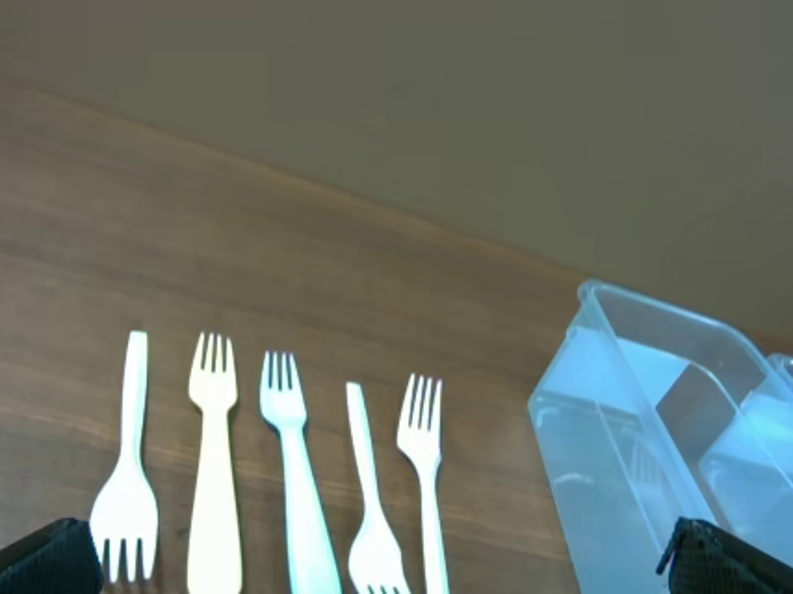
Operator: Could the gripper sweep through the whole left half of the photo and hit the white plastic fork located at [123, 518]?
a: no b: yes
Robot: b
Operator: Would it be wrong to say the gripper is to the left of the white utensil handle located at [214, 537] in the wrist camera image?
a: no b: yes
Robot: b
